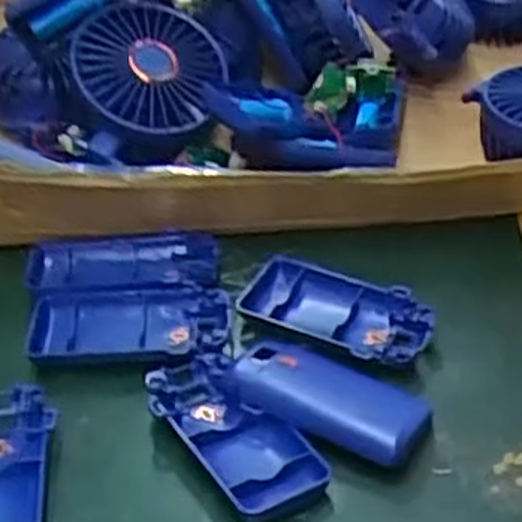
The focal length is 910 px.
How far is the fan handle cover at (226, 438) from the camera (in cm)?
40.2
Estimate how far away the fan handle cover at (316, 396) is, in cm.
41.6
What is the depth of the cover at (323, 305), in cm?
46.3
